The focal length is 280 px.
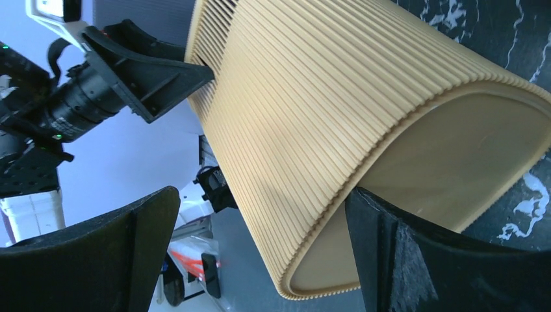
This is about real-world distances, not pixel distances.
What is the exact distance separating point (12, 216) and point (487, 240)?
57.8cm

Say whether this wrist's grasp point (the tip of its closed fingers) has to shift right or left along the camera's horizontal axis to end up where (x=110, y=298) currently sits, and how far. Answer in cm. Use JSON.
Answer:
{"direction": "left", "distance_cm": 4.3}

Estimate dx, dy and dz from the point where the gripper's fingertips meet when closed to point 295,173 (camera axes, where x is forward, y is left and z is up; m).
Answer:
(0.027, -0.020, 0.008)

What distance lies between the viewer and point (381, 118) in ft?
0.44

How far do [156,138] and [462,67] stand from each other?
0.80 m

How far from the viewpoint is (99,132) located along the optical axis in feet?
2.30

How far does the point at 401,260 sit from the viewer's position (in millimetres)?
86

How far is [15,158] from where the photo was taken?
0.30 m

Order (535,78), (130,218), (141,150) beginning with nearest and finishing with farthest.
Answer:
(130,218) → (535,78) → (141,150)

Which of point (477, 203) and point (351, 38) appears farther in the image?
point (477, 203)

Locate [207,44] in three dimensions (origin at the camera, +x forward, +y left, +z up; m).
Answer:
(0.299, 0.073, 0.122)

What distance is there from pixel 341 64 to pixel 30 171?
1.177ft

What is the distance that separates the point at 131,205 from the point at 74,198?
75.2cm

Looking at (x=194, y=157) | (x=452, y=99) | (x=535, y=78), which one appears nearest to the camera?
(x=452, y=99)

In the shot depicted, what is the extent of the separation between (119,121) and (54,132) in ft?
1.47

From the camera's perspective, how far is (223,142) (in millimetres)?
268

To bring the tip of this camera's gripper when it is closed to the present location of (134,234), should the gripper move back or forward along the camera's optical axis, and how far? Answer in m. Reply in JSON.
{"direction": "back", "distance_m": 0.049}

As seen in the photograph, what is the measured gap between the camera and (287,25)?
0.20 meters

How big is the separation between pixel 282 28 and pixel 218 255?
83.2 centimetres

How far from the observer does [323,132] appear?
16.1 cm

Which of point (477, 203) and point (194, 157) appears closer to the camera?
point (477, 203)

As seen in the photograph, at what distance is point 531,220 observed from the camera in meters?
0.29

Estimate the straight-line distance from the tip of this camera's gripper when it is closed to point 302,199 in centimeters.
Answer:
3.1

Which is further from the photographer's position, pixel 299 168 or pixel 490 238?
pixel 490 238

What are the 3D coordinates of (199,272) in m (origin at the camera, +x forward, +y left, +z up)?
(1.018, 0.276, -0.410)

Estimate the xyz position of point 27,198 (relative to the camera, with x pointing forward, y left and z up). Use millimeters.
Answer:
(344, 307, -49)

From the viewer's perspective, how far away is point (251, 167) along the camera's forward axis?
223 mm
